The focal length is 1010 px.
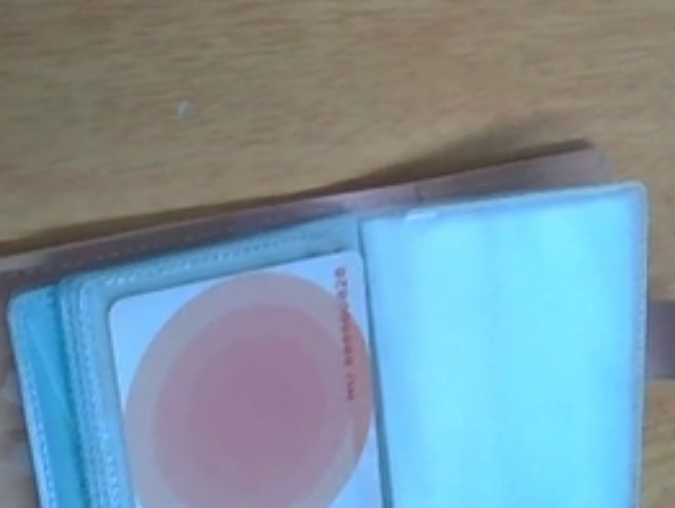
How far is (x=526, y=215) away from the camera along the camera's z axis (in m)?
0.210

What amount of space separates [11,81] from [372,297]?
0.081 meters

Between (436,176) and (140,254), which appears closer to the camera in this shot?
(140,254)

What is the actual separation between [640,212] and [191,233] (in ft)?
0.308

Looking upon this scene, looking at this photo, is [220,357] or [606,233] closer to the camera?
[220,357]

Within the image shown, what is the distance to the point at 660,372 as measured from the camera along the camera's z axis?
0.842 ft

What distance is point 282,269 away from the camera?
0.617ft

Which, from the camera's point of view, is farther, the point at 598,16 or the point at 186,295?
the point at 598,16

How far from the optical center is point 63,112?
0.577ft

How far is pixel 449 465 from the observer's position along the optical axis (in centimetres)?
21.9

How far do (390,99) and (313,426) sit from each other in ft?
0.228

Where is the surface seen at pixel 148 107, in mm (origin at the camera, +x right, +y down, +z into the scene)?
(-34, -26, 184)

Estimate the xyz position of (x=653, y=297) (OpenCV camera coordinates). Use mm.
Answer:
(83, 12, 264)

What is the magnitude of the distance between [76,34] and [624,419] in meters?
0.142

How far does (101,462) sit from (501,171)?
10.8 centimetres

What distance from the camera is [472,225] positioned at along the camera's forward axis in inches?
8.22

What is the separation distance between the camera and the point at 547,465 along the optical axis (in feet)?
0.741

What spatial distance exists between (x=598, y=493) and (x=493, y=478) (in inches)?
1.07

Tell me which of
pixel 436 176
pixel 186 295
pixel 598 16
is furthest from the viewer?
pixel 598 16

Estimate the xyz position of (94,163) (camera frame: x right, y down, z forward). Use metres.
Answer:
(-0.043, -0.016, 0.180)

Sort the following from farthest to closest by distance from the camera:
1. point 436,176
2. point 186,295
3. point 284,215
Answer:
1. point 436,176
2. point 284,215
3. point 186,295

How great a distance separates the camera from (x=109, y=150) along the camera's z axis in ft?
0.594

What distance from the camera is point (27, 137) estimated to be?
6.81 inches
